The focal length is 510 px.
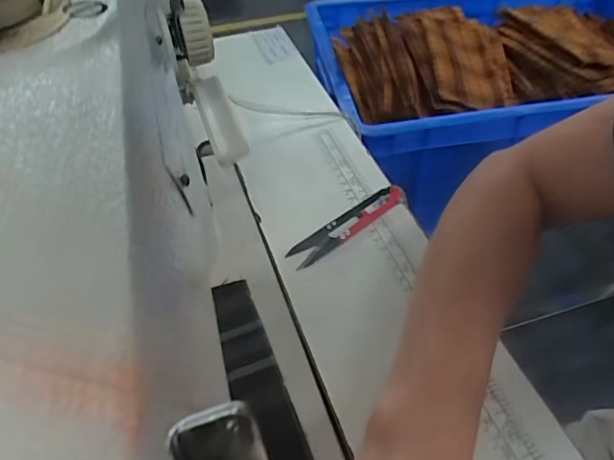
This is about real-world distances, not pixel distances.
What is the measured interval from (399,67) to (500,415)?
1.575ft

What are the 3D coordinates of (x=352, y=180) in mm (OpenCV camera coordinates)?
(38, -41, 422)

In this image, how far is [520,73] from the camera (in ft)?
2.273

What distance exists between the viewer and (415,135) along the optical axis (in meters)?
0.559

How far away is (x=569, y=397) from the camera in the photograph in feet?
3.841

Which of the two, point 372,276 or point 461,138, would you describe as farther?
point 461,138

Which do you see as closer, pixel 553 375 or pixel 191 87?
pixel 191 87

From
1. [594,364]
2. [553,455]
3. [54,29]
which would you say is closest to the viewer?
[54,29]

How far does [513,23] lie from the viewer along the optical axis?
2.453 feet

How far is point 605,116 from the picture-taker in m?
0.295

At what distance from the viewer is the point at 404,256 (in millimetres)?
360

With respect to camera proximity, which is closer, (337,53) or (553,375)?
(337,53)

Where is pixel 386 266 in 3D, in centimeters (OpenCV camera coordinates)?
(5.6, 2.6, 35.6)

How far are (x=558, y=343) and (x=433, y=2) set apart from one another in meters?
0.839

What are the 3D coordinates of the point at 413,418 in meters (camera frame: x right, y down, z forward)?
(0.049, 0.087, 0.232)

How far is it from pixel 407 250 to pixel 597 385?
108.3 cm

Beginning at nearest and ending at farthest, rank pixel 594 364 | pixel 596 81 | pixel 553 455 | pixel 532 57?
1. pixel 553 455
2. pixel 596 81
3. pixel 532 57
4. pixel 594 364

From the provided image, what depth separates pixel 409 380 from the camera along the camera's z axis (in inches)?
9.64

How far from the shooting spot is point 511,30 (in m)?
0.745

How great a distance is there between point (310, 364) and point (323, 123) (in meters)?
0.250

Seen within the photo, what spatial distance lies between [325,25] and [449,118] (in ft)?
1.377

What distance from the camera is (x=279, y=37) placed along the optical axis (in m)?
0.605

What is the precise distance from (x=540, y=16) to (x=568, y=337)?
2.576ft
